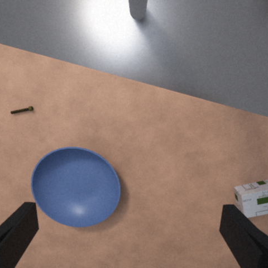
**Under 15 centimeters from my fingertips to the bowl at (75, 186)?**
no

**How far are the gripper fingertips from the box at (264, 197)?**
15.2 inches

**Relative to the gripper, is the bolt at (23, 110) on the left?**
yes

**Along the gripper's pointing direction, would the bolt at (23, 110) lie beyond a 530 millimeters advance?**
no

